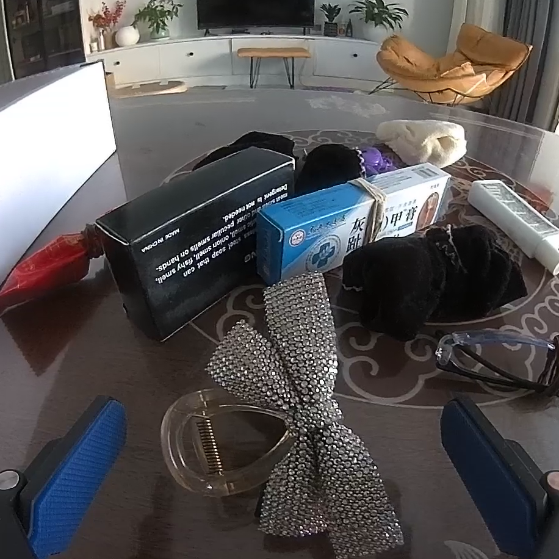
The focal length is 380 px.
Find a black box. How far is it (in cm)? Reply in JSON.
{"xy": [180, 245], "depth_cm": 14.3}
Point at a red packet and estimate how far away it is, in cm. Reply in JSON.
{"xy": [61, 263], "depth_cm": 17.2}
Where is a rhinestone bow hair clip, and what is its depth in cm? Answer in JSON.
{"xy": [326, 487], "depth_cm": 8.2}
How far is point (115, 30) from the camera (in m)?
2.164
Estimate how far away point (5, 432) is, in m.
0.125
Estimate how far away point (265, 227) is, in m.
0.162
